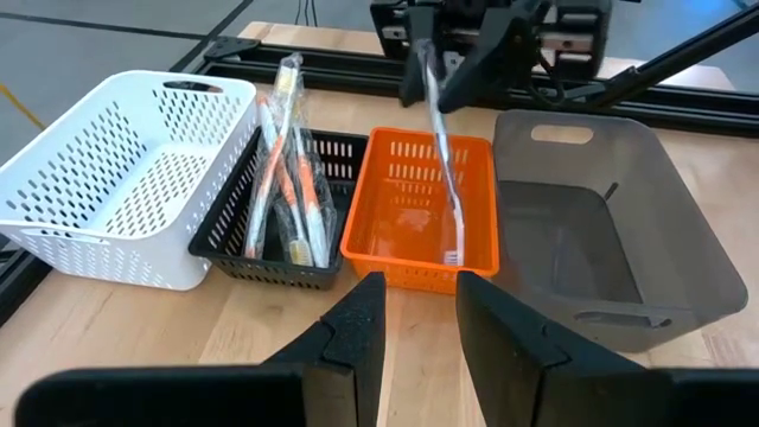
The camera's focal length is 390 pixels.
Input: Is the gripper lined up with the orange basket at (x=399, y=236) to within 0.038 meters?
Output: No.
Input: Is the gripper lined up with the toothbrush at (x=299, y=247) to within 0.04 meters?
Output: No.
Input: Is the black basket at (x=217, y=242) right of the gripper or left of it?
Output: The lateral correction needed for the black basket at (x=217, y=242) is to the left.
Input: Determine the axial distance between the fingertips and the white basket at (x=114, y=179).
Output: The axial distance from the jaws to the white basket at (x=114, y=179) is 0.264 meters.
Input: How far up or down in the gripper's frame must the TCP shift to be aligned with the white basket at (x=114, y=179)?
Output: The up/down offset of the white basket at (x=114, y=179) from the tool axis, in the gripper's frame, is 0.037 meters down.
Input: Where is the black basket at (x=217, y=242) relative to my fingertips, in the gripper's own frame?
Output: In the end effector's own frame, reaching the black basket at (x=217, y=242) takes a move of 0.141 meters left, 0.066 meters down and 0.179 meters forward.
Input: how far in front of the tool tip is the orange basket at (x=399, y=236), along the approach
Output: Along where the gripper points, the separation between its tips and the orange basket at (x=399, y=236) is 0.230 meters.
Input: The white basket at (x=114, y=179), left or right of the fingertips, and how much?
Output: Seen from the wrist camera, the white basket at (x=114, y=179) is offset from the fingertips by 0.273 meters left.
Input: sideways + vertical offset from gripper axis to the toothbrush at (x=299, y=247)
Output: To center the toothbrush at (x=299, y=247) on the tool axis, the gripper moves 0.081 meters left and 0.078 meters down.
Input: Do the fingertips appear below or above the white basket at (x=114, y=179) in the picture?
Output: The fingertips appear below the white basket at (x=114, y=179) in the picture.
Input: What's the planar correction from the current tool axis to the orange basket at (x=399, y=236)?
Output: In gripper coordinates, pointing the fingers straight at the orange basket at (x=399, y=236) calls for a shift of 0.004 meters right and 0.082 meters down.
